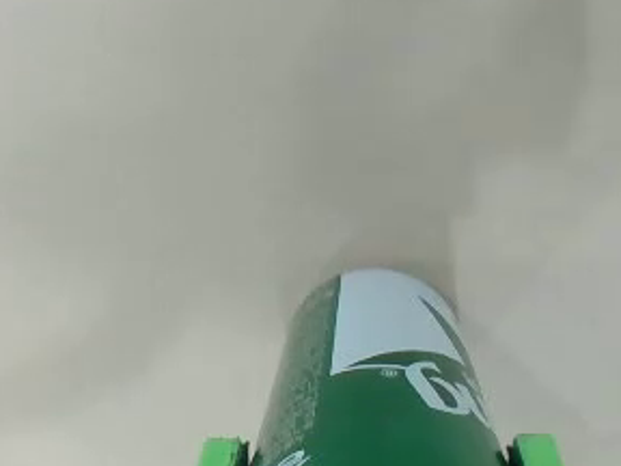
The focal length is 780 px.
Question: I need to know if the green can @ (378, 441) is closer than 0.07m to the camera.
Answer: No

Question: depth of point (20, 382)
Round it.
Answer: Around 0.24m

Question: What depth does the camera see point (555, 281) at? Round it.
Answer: Around 0.23m

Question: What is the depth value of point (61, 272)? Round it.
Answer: Around 0.24m

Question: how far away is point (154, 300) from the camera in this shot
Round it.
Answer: Around 0.24m

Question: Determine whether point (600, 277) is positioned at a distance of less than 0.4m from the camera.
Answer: Yes

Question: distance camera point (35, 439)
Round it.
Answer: Around 0.25m

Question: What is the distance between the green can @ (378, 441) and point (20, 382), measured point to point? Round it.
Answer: Around 0.17m

